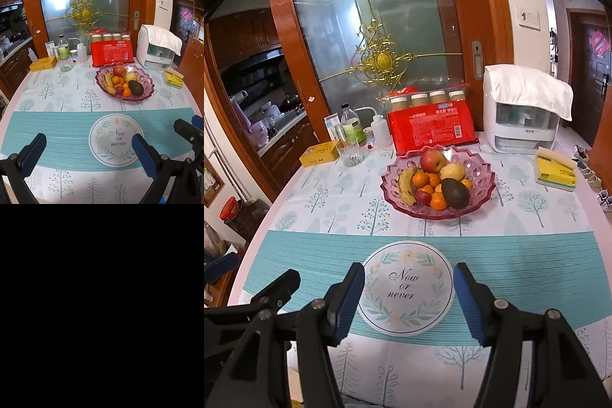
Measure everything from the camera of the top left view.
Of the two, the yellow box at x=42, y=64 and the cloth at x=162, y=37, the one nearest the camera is the cloth.
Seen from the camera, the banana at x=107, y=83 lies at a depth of 18 in.
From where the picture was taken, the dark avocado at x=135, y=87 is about 17 in away.
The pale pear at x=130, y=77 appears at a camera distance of 19 in.
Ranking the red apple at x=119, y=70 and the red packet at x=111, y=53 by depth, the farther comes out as the red packet.
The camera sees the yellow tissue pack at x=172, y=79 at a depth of 21 in.
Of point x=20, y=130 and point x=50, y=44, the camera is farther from point x=50, y=44.
